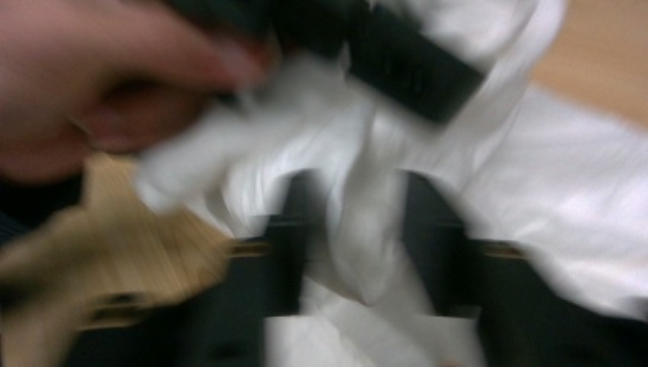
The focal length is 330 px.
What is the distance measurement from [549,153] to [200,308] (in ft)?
0.781

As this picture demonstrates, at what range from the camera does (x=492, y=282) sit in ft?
0.202

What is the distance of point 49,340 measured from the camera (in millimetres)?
202

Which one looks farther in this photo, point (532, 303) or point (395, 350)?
point (395, 350)

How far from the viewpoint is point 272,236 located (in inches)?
2.96

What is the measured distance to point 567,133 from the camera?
22.7 cm

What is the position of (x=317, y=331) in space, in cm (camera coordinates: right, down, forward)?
(-0.3, 7.8, 17.6)

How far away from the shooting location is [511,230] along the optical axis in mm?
197

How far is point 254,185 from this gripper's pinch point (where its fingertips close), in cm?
4.1

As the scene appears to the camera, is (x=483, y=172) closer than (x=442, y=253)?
No

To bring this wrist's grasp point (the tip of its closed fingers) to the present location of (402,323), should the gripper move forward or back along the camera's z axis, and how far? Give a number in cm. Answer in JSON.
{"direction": "forward", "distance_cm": 5.7}

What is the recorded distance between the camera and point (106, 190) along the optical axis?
27.7cm

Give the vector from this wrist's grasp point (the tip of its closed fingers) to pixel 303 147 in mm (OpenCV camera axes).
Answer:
(-17, -20, 15)

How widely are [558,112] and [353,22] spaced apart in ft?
0.752

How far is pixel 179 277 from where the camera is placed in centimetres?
22.0

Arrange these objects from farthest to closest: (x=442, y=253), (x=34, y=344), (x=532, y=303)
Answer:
1. (x=34, y=344)
2. (x=442, y=253)
3. (x=532, y=303)

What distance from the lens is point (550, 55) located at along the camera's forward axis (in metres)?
0.290

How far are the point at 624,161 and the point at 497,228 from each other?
0.094 m

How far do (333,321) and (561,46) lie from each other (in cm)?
30.9

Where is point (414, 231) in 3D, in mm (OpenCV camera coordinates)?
(24, 13, 88)

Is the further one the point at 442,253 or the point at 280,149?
the point at 280,149

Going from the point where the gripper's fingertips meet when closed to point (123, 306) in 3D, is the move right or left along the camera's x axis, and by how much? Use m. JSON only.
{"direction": "left", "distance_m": 0.044}

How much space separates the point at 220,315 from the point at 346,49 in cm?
7.1

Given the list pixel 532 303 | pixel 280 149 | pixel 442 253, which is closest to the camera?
pixel 532 303

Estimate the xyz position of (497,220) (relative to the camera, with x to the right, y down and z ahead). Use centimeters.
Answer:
(10.6, 2.3, 20.2)

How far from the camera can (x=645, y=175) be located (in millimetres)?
199

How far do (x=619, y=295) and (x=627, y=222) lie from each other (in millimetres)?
48
